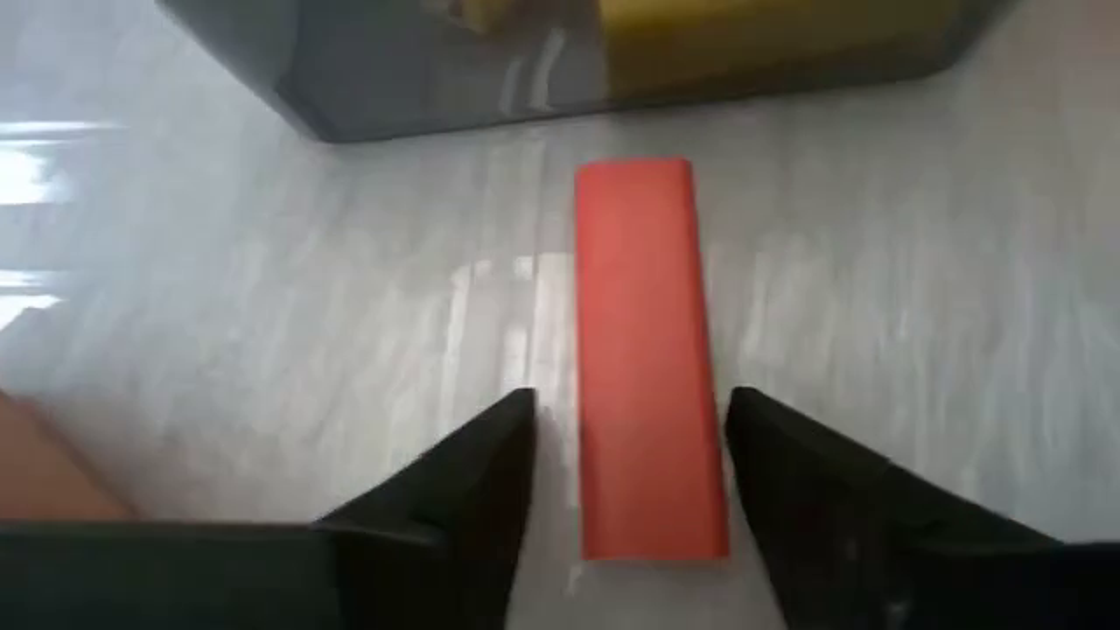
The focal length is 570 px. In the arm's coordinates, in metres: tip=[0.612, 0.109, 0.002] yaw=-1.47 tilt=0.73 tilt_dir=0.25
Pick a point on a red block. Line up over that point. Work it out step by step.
Red block: at (648, 352)
Spot straight below the gripper: (617, 419)
Offset right in the image ≈ 0.006 m
Offset up in the image ≈ 0.007 m
Image right, in the arm's axes = (cos(yaw), sin(yaw)) = (cos(-1.47), sin(-1.47)) = (0.101, -0.995)
Image up, in the arm's axes = (-sin(yaw), cos(yaw)) = (0.995, 0.101)
Move = offset right * image right + offset up * image up = 0.006 * (0.101, -0.995) + 0.007 * (0.995, 0.101) = (0.008, -0.005) m
New position = tip + move = (0.612, 0.109) + (0.008, -0.005) = (0.620, 0.104) m
Distance to move = sqrt(0.008^2 + (-0.005)^2) = 0.009 m
Lined up before the move (within 0.02 m)? 0.009 < 0.02, so yes
